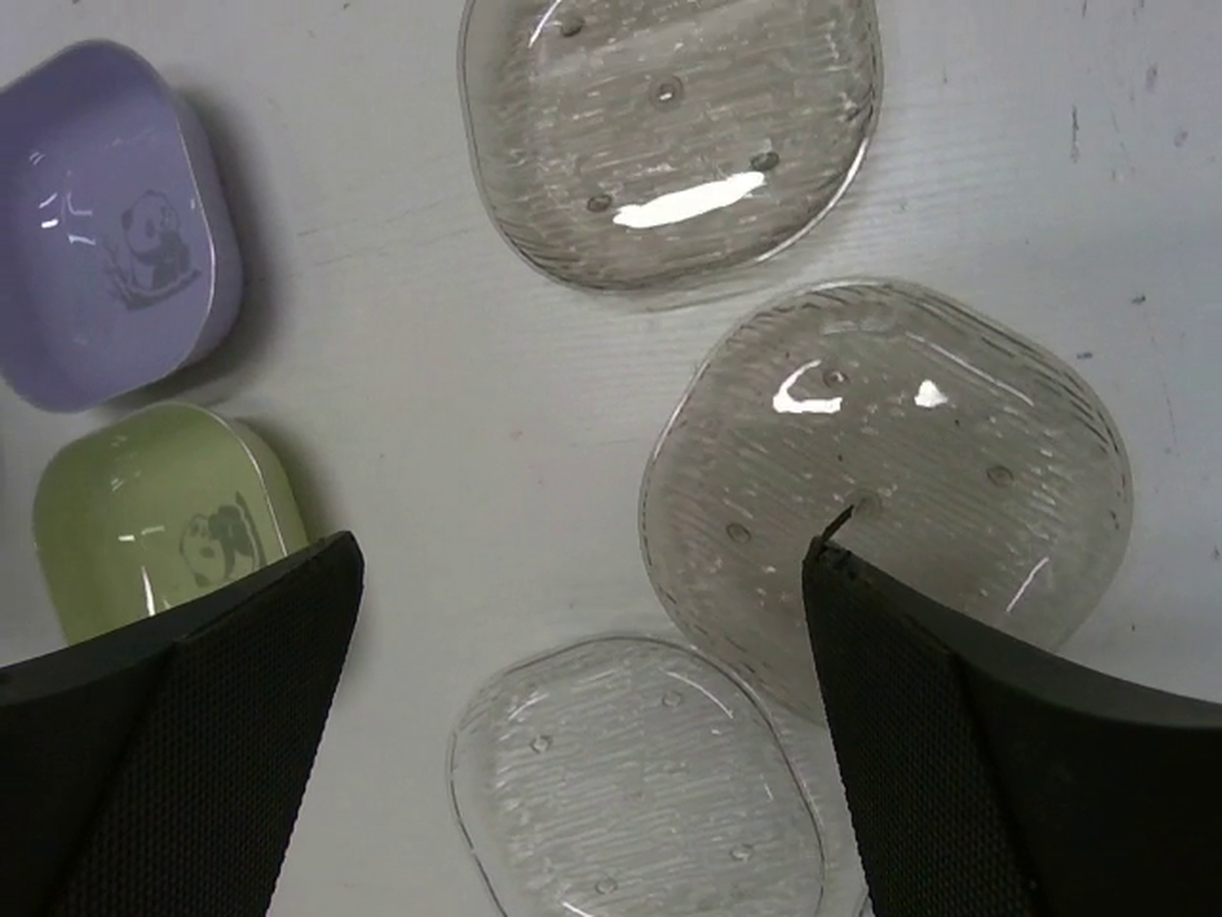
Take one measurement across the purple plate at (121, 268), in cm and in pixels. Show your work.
Real size ≈ 15.1 cm
Edge pixels: (121, 46), (121, 392)
Size in the image = 392 − 46 = 346 px
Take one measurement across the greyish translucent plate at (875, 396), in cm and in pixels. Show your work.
Real size ≈ 15.3 cm
Edge pixels: (687, 390), (1077, 623)
Size in the image = √((1077 − 687)² + (623 − 390)²) = 454 px
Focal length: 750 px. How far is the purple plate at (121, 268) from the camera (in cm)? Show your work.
Depth = focal length × real size ÷ size in the image = 750 × 15.1 ÷ 346 = 32.7 cm
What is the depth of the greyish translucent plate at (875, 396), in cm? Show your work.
Depth = focal length × real size ÷ size in the image = 750 × 15.3 ÷ 454 = 25.3 cm
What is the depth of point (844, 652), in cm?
12.2
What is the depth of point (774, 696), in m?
0.280
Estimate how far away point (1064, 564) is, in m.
0.244
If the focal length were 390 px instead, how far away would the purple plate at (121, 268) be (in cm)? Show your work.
Depth = focal length × real size ÷ size in the image = 390 × 15.1 ÷ 346 = 17.0 cm
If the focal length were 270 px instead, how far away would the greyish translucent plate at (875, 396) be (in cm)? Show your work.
Depth = focal length × real size ÷ size in the image = 270 × 15.3 ÷ 454 = 9.1 cm
